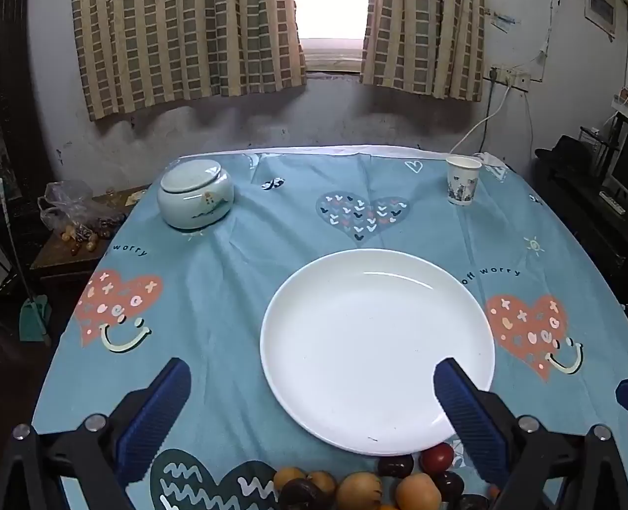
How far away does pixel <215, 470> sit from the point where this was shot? around 21.6 centimetres
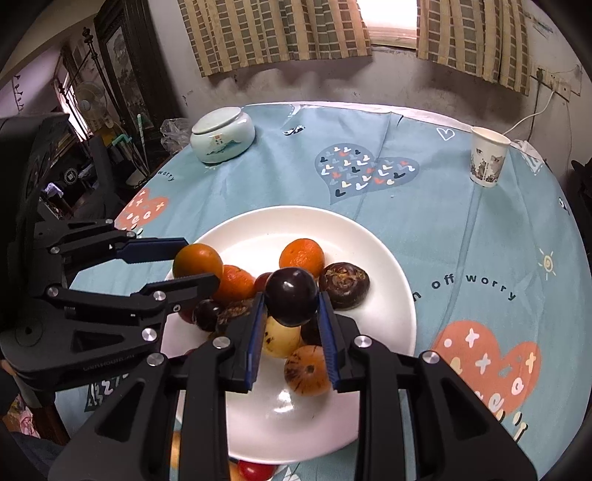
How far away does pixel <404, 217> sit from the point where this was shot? around 25.7 centimetres
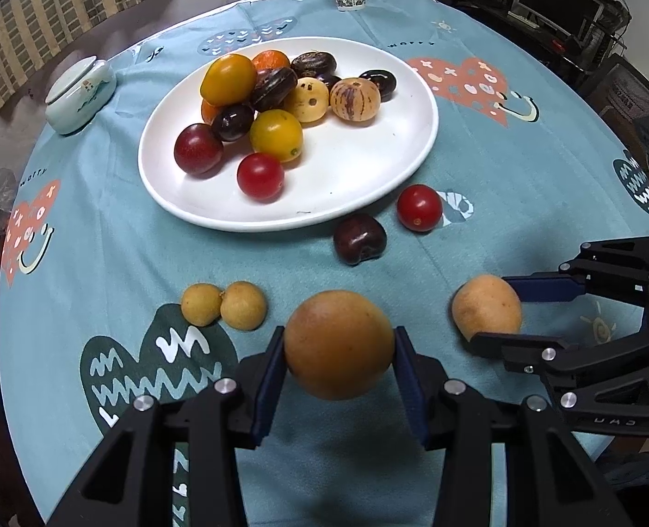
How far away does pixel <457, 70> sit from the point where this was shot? around 26.3 centimetres
